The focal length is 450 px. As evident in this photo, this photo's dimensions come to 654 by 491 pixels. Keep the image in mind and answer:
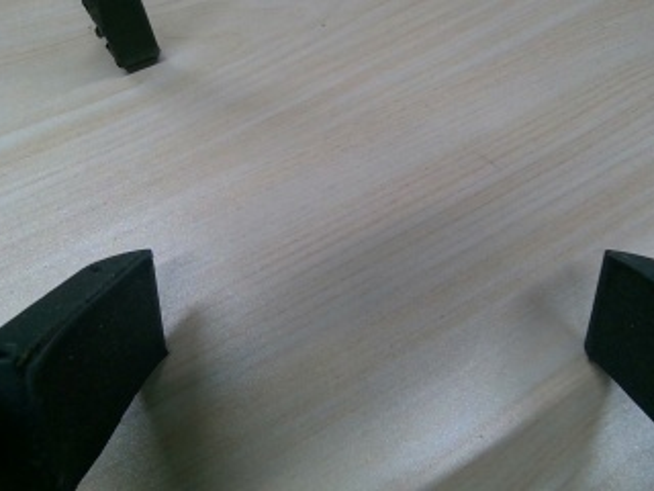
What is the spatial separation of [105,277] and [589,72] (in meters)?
0.144

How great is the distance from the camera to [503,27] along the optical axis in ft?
0.466

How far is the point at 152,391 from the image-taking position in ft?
0.312

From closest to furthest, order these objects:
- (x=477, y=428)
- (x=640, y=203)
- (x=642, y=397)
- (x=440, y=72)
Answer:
(x=642, y=397) < (x=477, y=428) < (x=640, y=203) < (x=440, y=72)

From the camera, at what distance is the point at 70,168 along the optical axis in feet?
0.394

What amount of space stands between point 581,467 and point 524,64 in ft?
0.366

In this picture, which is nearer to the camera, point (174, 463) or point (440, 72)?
point (174, 463)

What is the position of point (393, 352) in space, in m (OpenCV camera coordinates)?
(0.015, 0.024, 0.098)

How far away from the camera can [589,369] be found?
96 mm

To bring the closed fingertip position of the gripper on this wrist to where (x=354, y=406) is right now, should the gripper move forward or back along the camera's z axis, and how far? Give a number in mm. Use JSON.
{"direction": "back", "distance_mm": 20}

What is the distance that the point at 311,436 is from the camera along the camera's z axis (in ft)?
0.298

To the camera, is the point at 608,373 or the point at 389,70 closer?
the point at 608,373

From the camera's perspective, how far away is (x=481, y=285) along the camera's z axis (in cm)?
10.4

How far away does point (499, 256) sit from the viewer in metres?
0.107

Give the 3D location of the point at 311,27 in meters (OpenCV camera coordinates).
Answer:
(-0.005, -0.070, 0.143)

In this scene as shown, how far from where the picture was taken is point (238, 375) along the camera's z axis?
3.79 inches

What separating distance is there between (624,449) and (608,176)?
0.068m

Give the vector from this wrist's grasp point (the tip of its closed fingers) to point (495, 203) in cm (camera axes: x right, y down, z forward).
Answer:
(3.2, -1.8, 0.0)

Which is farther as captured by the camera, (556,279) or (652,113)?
(652,113)

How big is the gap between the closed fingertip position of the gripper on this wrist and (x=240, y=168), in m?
0.045

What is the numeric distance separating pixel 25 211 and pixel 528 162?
13.3cm

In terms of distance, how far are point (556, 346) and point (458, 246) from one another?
0.103 feet

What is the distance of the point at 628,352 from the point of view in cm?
7.2

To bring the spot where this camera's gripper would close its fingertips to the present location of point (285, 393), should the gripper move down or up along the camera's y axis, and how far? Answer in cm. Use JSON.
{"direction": "down", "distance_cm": 2.4}

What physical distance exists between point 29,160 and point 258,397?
91 mm

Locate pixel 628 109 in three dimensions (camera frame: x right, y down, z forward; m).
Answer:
(0.088, -0.040, 0.127)

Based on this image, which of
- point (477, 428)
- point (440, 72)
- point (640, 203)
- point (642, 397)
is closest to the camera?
point (642, 397)
